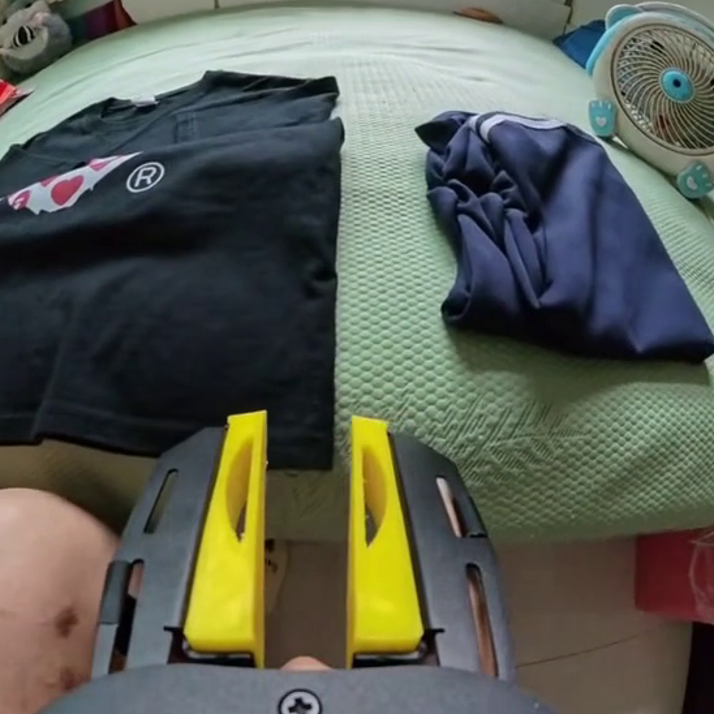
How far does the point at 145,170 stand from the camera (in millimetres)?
286

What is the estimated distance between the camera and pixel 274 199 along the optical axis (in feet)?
0.888

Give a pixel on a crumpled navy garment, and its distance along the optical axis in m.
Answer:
(558, 240), 0.243 m

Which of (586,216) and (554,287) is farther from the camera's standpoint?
(586,216)

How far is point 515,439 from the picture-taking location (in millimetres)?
216

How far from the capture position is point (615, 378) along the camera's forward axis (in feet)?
0.781

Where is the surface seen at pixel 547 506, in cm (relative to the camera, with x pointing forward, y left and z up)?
(22.2, -13.6, -9.7)

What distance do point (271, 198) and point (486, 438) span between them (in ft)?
0.761

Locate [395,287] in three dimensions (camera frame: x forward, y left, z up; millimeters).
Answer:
(248, -26, 47)

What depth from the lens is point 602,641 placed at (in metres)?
0.516

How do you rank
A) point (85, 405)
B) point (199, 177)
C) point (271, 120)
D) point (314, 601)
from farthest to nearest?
point (314, 601) > point (271, 120) > point (199, 177) > point (85, 405)

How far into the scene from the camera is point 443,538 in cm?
7.3

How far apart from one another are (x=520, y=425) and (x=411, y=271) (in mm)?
126

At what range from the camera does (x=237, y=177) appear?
0.908 ft

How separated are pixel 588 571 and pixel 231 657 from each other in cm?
84.5

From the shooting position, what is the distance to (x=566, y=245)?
23.6cm

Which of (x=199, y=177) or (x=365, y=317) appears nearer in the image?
(x=365, y=317)

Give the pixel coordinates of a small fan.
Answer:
(676, 99)

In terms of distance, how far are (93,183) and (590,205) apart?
1.498ft
